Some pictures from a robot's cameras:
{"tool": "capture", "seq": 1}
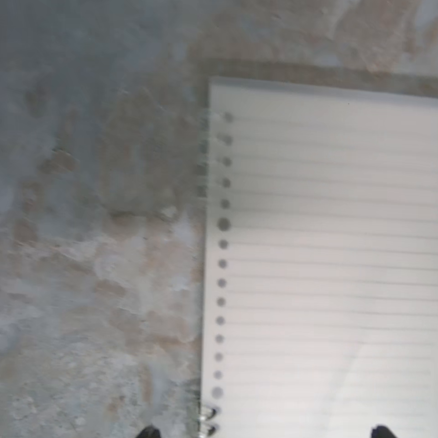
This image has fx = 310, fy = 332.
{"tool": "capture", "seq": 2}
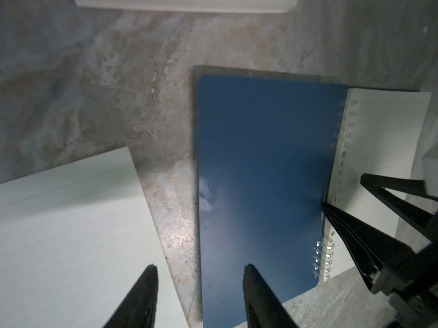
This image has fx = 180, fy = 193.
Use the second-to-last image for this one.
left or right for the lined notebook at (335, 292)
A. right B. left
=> A.
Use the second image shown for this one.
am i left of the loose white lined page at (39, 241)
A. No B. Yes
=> A.
